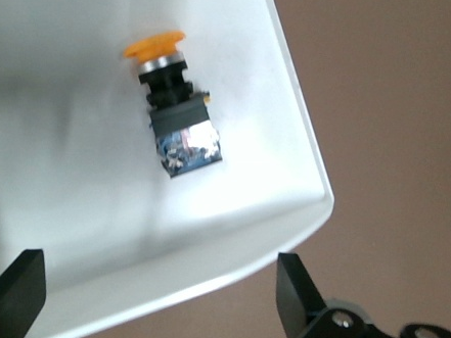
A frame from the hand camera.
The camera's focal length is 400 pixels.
I'm teleoperating. How do I nudge the gripper in its own frame to get to the button seen at (173, 108)? A rough figure will do. -> It needs 1 mm right, 57 mm up and 78 mm forward.
